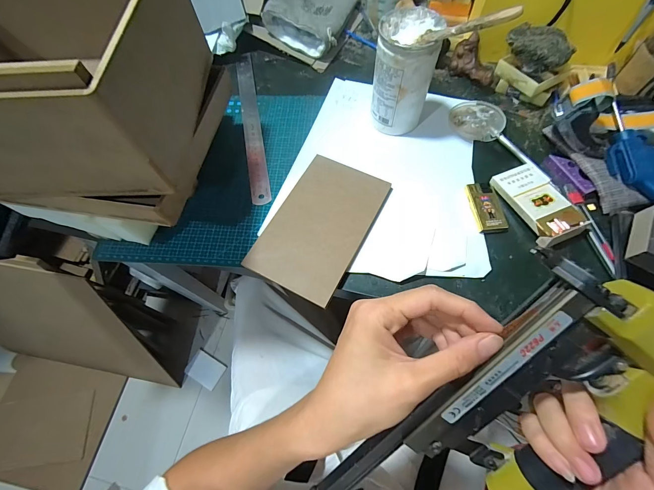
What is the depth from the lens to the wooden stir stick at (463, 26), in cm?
29.6
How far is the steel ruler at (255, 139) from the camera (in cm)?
46.4
